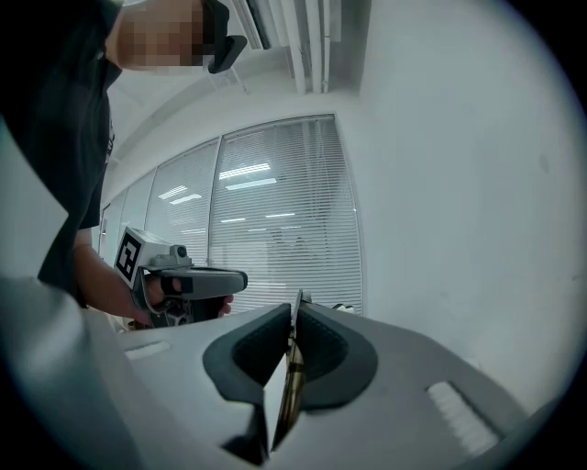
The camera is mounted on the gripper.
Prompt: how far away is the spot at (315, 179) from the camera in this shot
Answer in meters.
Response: About 0.950 meters

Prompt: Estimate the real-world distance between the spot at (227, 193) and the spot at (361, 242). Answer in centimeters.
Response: About 107.2 centimeters

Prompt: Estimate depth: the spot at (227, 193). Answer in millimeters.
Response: About 1037 millimeters

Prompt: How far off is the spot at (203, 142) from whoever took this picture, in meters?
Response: About 1.183 meters

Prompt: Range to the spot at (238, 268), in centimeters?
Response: About 94.4 centimeters

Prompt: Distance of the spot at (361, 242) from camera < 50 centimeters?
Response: No

